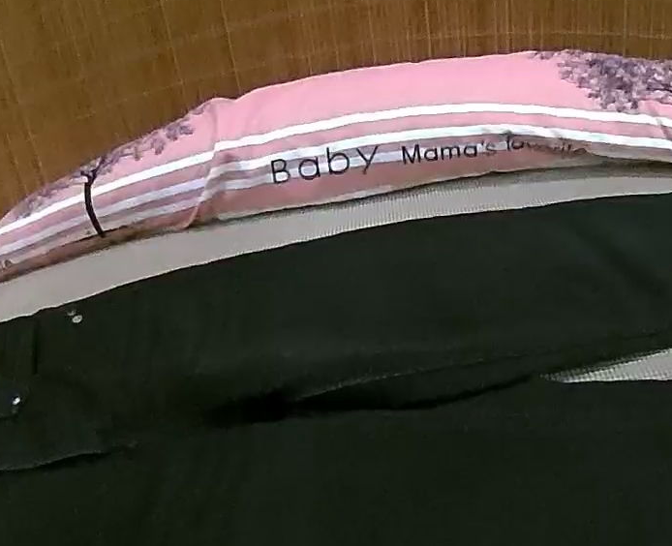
In terms of depth, which comes first from the camera: pixel (91, 356) or pixel (622, 51)?
Options: pixel (622, 51) | pixel (91, 356)
pixel (91, 356)
Which is the more distant of pixel (592, 272) and pixel (572, 17)?
Options: pixel (572, 17) | pixel (592, 272)
pixel (572, 17)
How far back from the lens is pixel (336, 369)?
Options: 48.7 centimeters | 32.9 centimeters
32.9 centimeters
Pixel (326, 208) from pixel (592, 272), distance?
Options: 25.2 centimeters | 17.9 centimeters
25.2 centimeters
How far does pixel (490, 14) lie from the point of view of this shot?
Options: 62.4 centimeters | 108.7 centimeters
62.4 centimeters
Find the distance between pixel (326, 208) and the camera.
Options: 15.9 centimeters | 54.7 centimeters | 29.5 centimeters
54.7 centimeters
Based on this photo, what's the distance between pixel (91, 356) and pixel (622, 51)?
Options: 62.5 centimeters | 188.4 centimeters | 108.5 centimeters | 327.3 centimeters
62.5 centimeters
What is the true 3D distance from pixel (490, 14) to pixel (336, 369)?
Options: 309.2 centimeters | 167.0 centimeters | 48.7 centimeters | 90.2 centimeters
48.7 centimeters
